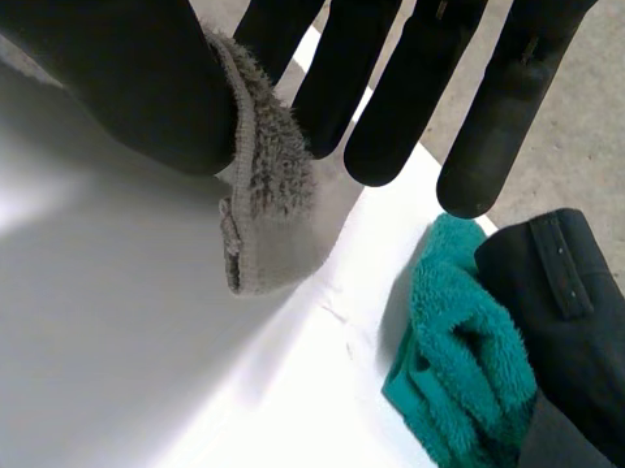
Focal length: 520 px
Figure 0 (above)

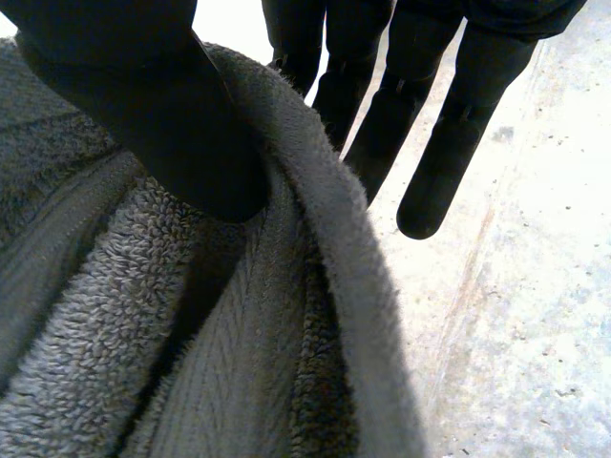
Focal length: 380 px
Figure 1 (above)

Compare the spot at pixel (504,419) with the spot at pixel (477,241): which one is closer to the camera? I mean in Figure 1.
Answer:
Looks like the spot at pixel (504,419).
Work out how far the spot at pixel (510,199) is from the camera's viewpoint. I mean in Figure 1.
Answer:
Maybe 665 millimeters.
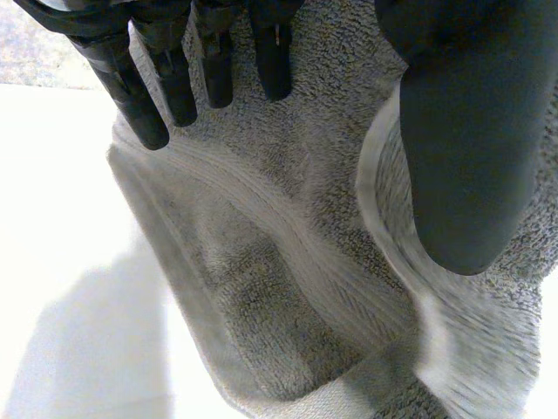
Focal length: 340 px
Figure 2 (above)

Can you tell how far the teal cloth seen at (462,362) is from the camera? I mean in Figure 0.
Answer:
About 229 millimeters.
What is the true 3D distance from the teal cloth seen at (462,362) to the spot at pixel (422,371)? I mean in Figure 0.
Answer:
roughly 19 millimeters
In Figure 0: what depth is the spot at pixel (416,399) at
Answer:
Roughly 239 millimeters from the viewpoint.
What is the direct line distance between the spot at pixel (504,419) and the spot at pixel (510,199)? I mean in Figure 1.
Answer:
The distance is about 359 millimeters.
